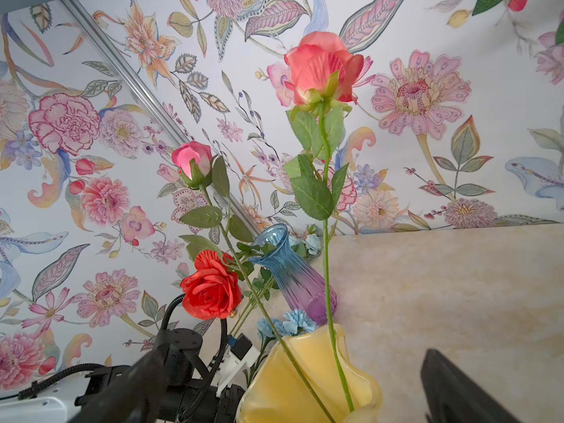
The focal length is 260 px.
<question>How far left or right of the fingertips is the coral rose at pixel column 210, row 287?
A: 11 centimetres left
B: 11 centimetres right</question>
<answer>A</answer>
<question>Tell me whether the jaws would still fall short of the coral rose at pixel column 210, row 287 once pushed 10 centimetres along their axis.
A: Yes
B: No</question>
<answer>A</answer>
